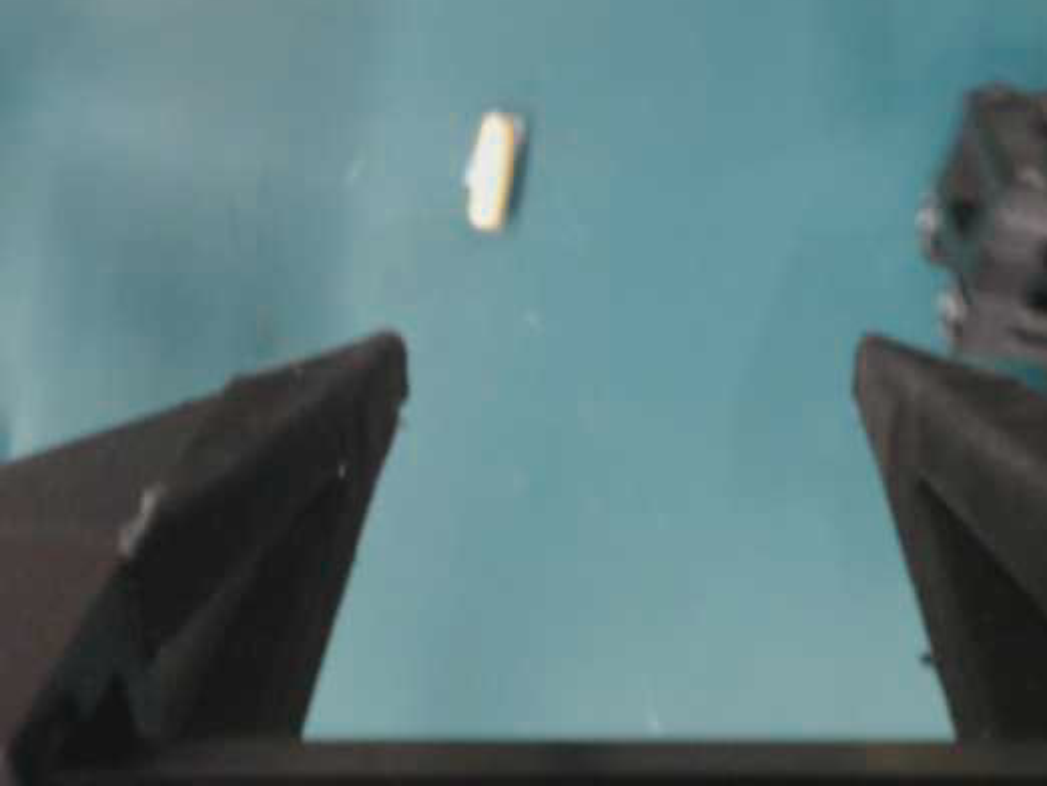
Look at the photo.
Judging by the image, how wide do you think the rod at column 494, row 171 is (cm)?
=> 1.5 centimeters
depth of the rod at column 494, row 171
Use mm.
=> 310 millimeters
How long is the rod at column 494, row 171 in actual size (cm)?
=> 3.0 centimeters
